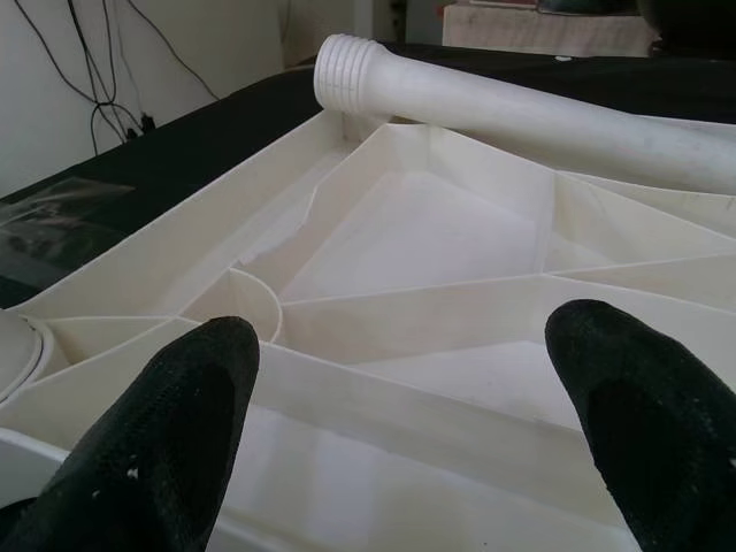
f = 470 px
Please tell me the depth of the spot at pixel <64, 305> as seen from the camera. 16.3 centimetres
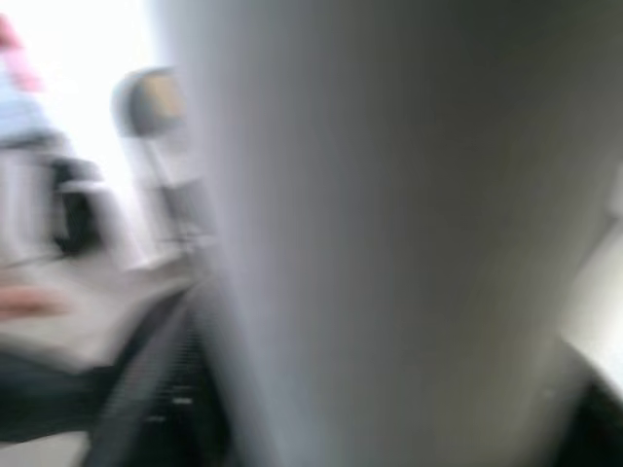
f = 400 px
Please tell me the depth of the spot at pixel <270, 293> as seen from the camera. 6.4 centimetres
